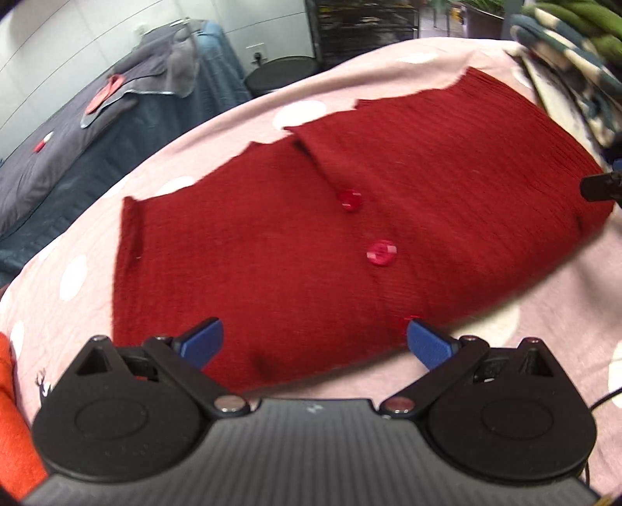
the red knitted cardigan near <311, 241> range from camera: 9 in
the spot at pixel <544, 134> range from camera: 8 in
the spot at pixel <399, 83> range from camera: 13 in
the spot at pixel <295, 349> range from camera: 8 in
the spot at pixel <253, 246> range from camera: 10 in
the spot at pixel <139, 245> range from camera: 11 in
